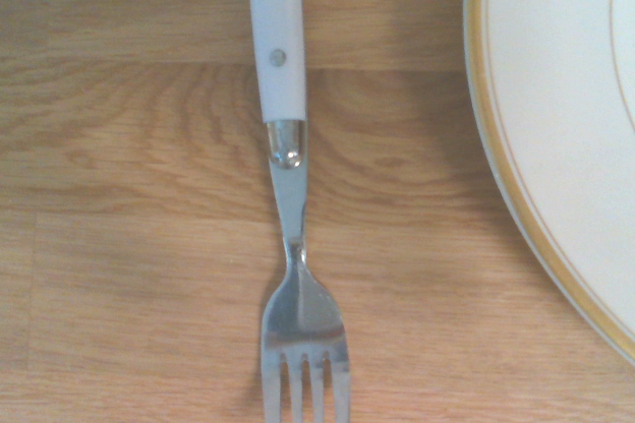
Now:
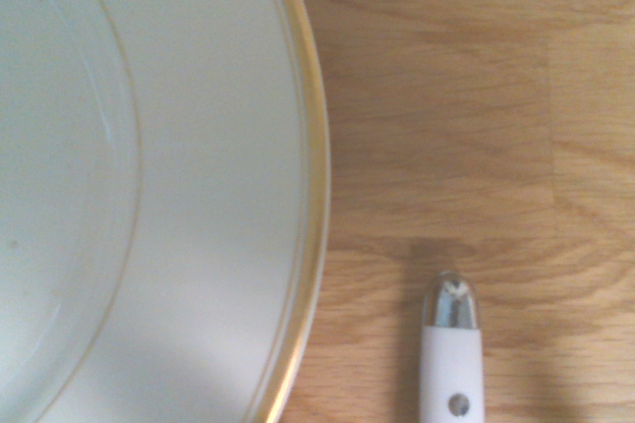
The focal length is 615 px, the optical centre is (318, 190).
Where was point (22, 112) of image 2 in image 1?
out of view
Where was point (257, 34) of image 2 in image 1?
out of view
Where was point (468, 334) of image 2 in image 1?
out of view
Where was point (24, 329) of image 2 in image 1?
out of view
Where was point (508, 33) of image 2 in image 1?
out of view
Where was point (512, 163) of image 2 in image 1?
out of view
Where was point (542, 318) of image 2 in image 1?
out of view
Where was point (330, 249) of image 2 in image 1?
out of view
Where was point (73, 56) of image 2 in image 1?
out of view
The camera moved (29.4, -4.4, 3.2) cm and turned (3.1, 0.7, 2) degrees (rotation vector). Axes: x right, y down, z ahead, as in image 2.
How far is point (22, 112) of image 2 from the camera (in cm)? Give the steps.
Match in image 1: out of view, so can't triangulate
Depth ≈ 14.9 cm
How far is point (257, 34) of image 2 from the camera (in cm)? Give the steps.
Match in image 1: out of view, so can't triangulate
Depth ≈ 13.4 cm
